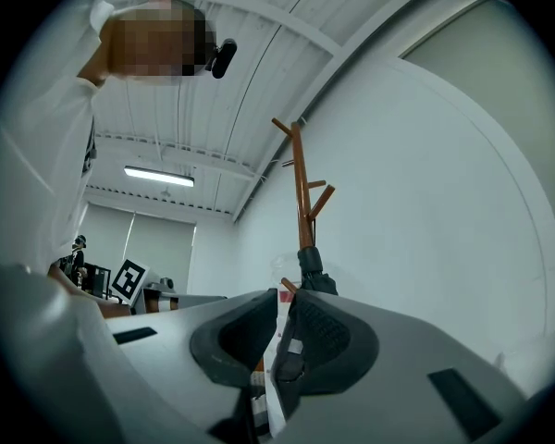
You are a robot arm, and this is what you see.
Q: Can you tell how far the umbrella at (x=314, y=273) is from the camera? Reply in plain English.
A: The z-distance from the camera to the umbrella at (x=314, y=273) is 8.6 in.
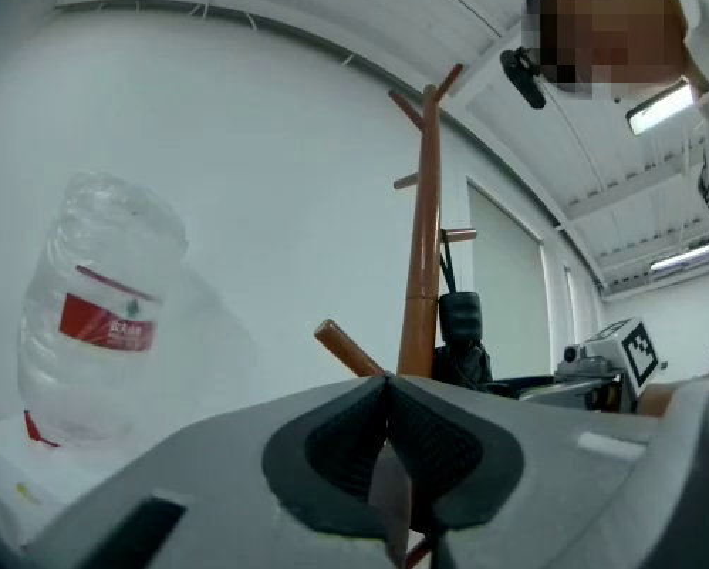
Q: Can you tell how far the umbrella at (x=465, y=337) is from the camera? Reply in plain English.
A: The z-distance from the camera to the umbrella at (x=465, y=337) is 6.7 in.
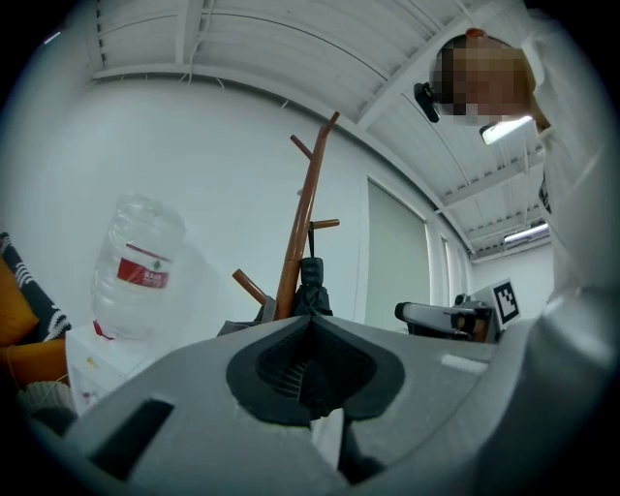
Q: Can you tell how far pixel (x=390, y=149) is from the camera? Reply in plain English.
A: The z-distance from the camera to pixel (x=390, y=149) is 57.5 in.
